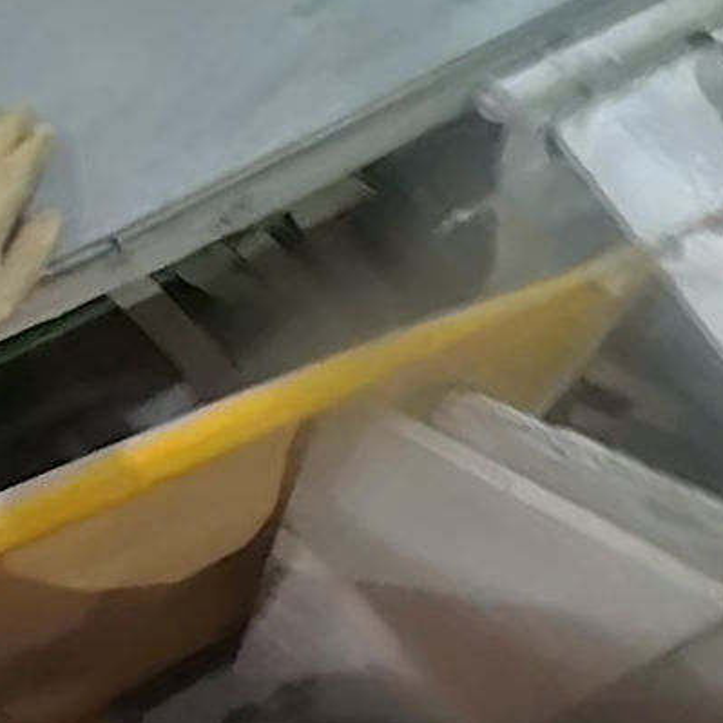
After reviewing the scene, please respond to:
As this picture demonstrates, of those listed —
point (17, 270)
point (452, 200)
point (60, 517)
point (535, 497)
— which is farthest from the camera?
point (452, 200)

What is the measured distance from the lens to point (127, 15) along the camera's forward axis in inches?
25.95

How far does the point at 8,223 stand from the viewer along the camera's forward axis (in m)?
0.564

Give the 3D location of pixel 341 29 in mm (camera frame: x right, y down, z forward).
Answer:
(-14, -207, 679)

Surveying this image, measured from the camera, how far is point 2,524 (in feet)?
2.015

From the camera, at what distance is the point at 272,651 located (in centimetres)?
111.5

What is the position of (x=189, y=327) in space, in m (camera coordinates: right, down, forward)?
(-0.150, -0.030, 0.927)

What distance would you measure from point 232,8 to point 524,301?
0.836ft

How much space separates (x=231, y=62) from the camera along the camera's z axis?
2.147ft

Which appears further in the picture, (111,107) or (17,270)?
(111,107)

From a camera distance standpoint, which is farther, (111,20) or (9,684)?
(9,684)

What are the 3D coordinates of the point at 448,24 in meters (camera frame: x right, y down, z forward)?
(0.054, -0.214, 0.696)

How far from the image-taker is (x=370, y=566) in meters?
0.850

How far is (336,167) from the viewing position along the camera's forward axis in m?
0.686

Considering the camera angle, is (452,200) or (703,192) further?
(452,200)

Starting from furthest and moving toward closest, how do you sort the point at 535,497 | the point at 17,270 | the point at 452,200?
the point at 452,200
the point at 535,497
the point at 17,270

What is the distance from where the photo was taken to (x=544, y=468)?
0.674 metres

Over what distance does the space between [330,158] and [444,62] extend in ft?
0.310

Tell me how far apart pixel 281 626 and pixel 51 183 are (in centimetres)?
59.0

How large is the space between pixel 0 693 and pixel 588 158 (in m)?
0.708

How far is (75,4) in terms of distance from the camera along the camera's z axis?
25.72 inches

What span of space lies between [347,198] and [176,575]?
358mm

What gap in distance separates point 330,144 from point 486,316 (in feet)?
0.471
